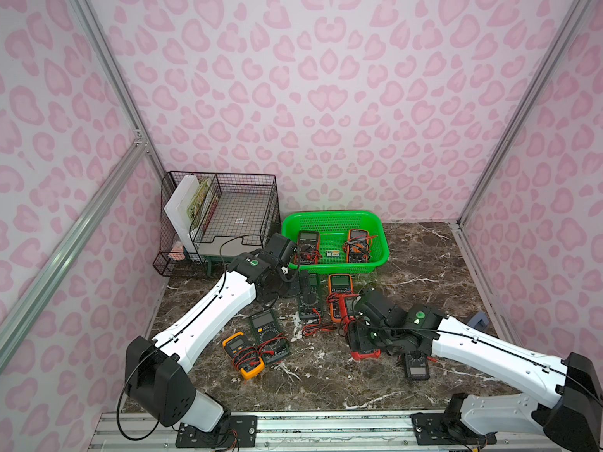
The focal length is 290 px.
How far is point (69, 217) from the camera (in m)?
0.689
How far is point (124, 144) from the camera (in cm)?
88.0
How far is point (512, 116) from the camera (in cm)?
91.7
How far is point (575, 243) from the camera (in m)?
0.761
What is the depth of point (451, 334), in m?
0.504
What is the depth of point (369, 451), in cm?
72.4
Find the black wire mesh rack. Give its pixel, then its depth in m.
(205, 214), 0.984 m
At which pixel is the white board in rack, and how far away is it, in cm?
(176, 208), 90.6 cm
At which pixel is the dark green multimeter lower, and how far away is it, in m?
(269, 331), 0.893 m
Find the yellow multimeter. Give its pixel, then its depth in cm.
(244, 357), 82.6 cm
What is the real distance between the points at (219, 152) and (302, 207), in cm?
38.3
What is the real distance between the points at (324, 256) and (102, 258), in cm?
70.0
